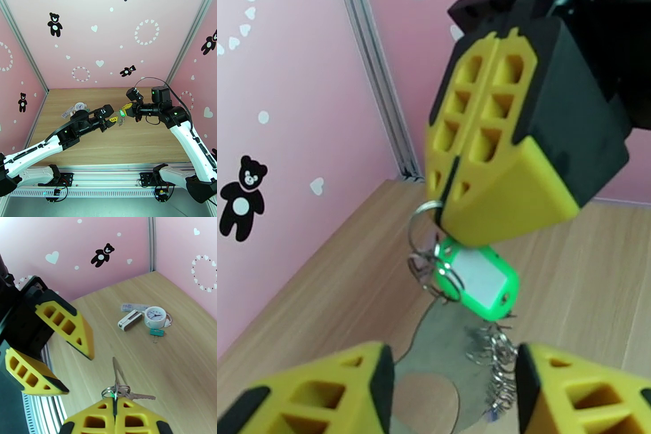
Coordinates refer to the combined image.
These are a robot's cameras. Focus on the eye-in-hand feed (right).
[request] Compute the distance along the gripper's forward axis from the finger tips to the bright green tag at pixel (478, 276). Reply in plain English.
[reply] Estimated 3.9 centimetres.
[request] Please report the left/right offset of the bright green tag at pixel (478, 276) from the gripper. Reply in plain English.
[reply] It's 0.7 centimetres to the right.
